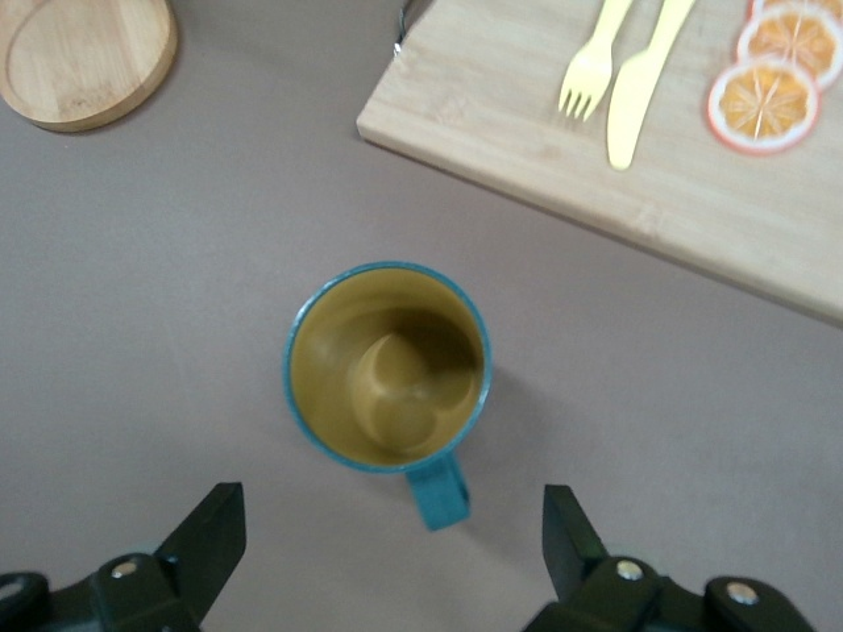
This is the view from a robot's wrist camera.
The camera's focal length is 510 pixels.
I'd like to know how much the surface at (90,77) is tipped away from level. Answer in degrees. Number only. 1
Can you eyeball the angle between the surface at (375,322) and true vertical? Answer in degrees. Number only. 0
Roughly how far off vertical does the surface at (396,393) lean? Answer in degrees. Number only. 88
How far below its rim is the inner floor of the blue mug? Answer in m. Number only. 0.096
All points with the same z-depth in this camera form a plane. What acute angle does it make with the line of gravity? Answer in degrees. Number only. 73
